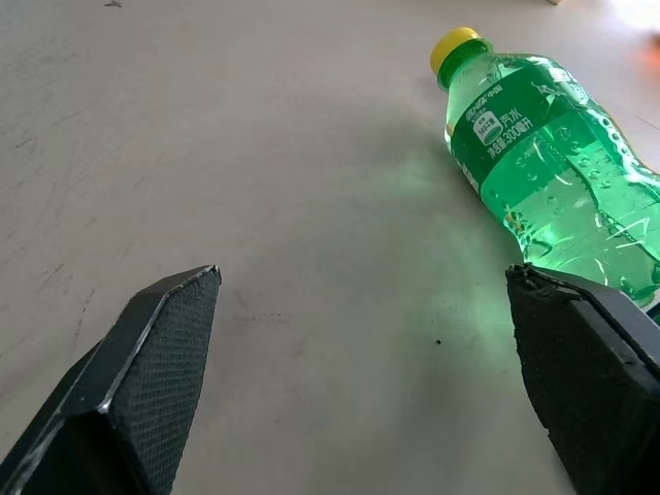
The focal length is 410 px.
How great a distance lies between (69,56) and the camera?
18.1 centimetres

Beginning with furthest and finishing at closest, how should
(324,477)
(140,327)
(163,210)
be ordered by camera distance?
1. (163,210)
2. (324,477)
3. (140,327)

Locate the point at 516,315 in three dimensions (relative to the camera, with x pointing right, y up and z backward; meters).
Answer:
(0.045, -0.016, -0.094)

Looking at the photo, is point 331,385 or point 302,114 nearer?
point 331,385

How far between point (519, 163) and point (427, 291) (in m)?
0.063

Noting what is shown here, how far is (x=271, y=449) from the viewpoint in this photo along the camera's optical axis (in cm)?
10.3

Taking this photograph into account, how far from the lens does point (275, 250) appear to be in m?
0.143

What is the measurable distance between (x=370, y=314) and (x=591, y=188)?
89 mm

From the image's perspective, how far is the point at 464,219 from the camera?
177mm

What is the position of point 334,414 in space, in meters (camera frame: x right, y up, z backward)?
(0.003, -0.046, -0.112)

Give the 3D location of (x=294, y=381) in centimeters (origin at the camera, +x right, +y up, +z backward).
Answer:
(-0.8, -3.8, -11.6)

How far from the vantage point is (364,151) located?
0.609 ft

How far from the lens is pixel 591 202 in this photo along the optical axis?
14.0cm

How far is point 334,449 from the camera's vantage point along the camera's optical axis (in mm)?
106

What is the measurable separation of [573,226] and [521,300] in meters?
0.071

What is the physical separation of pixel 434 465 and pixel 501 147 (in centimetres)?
12.0

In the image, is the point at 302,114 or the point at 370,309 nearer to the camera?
the point at 370,309

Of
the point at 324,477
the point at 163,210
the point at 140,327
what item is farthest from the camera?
the point at 163,210

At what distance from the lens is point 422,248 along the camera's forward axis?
0.526 feet

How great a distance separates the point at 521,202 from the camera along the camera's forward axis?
15.7cm

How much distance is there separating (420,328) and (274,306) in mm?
49

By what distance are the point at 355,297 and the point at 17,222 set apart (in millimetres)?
112

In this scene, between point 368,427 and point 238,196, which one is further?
point 238,196
